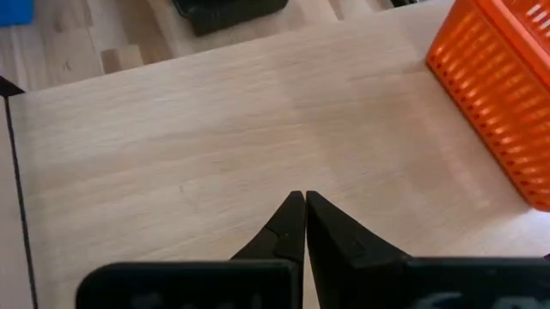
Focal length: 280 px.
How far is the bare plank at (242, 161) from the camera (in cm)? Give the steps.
Actual span ≈ 27.3 cm
Opposite edges: (23, 190), (472, 131)
Span in pixels = √((472 - 23)² + (190 - 131)²) = 453 px
Depth = focal length × actual span / span in pixels = 280 × 27.3 / 453 = 16.9 cm
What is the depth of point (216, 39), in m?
0.37
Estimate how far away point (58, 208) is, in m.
0.14
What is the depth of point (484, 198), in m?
0.18
